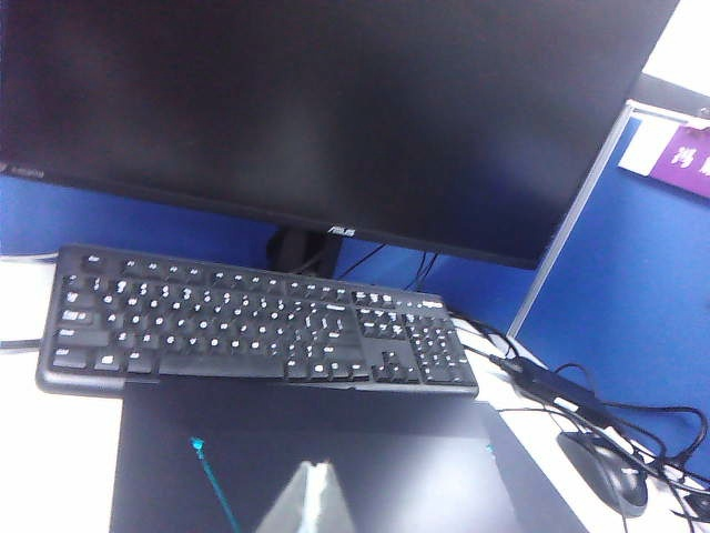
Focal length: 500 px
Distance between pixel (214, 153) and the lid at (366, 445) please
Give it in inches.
11.0 in
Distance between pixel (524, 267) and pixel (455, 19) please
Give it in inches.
13.3 in
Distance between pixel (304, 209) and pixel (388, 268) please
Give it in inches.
11.7 in
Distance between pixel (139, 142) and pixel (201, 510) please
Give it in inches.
11.2 in
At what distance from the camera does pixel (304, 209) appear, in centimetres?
50.3 cm
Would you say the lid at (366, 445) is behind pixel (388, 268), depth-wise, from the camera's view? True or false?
false
